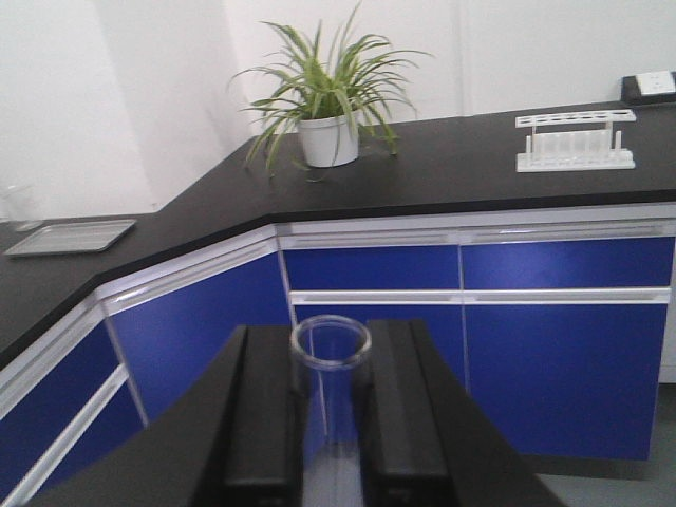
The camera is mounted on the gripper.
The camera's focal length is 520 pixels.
Question: Could a parallel gripper set to 0.2 metres close around the white pot?
Answer: yes

